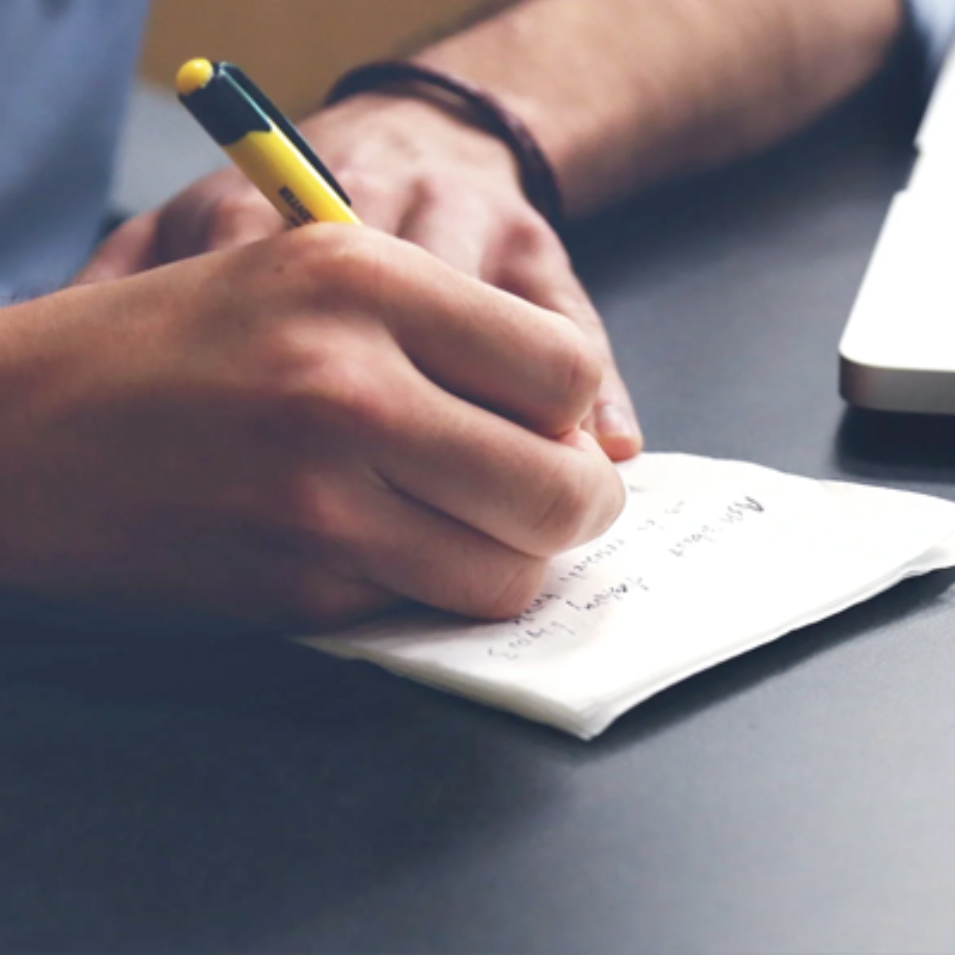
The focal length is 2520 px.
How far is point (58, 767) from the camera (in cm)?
48.5
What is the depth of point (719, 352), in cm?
65.1
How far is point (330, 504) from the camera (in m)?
0.50
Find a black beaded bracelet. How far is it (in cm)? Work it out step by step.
Location: (469, 113)
Edges: (371, 63), (562, 201)
Size in the image = sqrt((562 - 371)^2 + (201 - 63)^2) = 236 px
Actual size: about 6.8 cm
Depth = focal length * actual size / size in the image = 2520 * 6.8 / 236 = 72.6 cm
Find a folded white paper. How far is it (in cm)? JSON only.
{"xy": [674, 588], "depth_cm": 52.2}
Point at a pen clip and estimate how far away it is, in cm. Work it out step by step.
Location: (280, 125)
Edges: (223, 63), (349, 204)
Size in the image = sqrt((349 - 223)^2 + (204 - 63)^2) = 189 px
Actual size: about 4.0 cm
Depth = focal length * actual size / size in the image = 2520 * 4.0 / 189 = 53.3 cm
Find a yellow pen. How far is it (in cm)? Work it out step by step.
Location: (263, 144)
Edges: (187, 63), (352, 223)
Size in the image = sqrt((352 - 187)^2 + (223 - 63)^2) = 230 px
Actual size: about 4.8 cm
Depth = focal length * actual size / size in the image = 2520 * 4.8 / 230 = 52.6 cm
